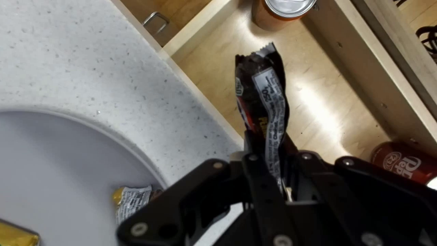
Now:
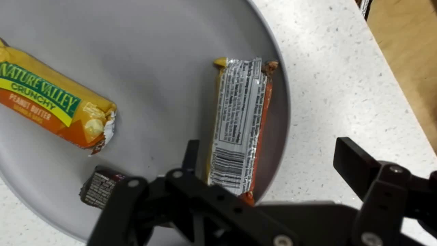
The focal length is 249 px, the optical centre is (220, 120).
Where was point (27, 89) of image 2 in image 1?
out of view
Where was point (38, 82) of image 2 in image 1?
out of view
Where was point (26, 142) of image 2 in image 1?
out of view
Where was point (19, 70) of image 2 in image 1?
out of view
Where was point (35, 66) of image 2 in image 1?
out of view
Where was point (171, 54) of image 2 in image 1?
[78, 188]
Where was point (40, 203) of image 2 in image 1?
out of view
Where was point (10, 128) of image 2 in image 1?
out of view
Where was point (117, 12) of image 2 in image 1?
[25, 161]
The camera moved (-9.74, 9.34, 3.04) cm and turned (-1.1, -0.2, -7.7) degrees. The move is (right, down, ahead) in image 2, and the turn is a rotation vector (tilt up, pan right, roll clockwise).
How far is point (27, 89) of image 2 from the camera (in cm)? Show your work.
Same point in image 1: out of view, so can't triangulate
Depth by eye ≈ 18.6 cm
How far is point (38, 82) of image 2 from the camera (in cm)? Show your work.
Same point in image 1: out of view, so can't triangulate
Depth by eye ≈ 18.6 cm
